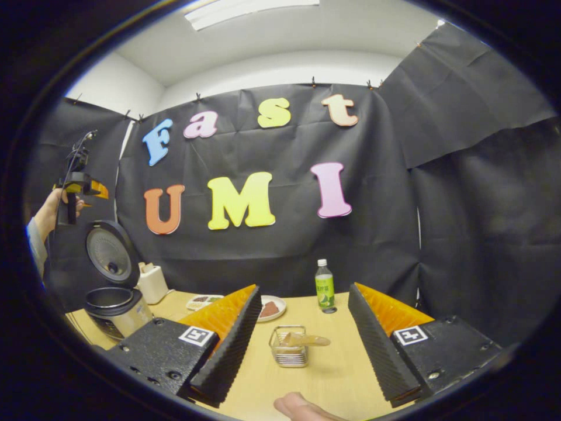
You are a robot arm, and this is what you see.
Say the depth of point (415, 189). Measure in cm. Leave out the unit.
78.0
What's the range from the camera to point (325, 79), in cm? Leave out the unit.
106.1
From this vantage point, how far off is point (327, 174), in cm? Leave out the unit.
88.6
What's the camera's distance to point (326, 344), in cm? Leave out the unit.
21.6
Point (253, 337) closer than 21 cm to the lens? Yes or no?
No
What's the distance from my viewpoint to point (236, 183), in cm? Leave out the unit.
97.7
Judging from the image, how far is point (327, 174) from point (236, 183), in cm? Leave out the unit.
47.8
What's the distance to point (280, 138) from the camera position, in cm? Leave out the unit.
99.5
